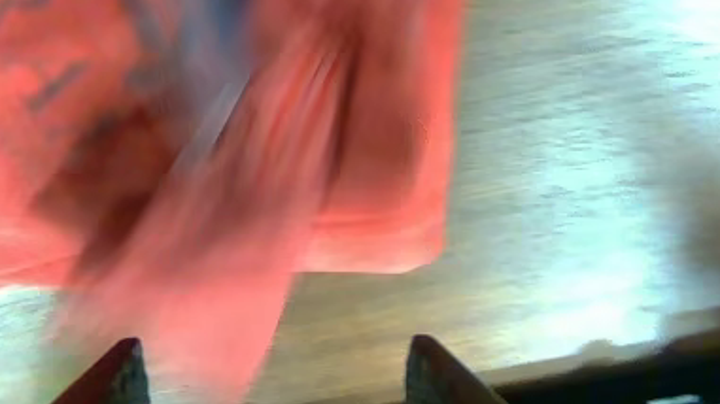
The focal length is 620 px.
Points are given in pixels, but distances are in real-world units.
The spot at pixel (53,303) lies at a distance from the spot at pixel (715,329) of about 347 mm.
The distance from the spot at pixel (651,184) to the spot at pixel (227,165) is 189 mm.
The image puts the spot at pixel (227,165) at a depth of 234 mm.
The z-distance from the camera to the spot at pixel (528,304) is 331 mm.
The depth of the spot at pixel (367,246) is 274 mm.
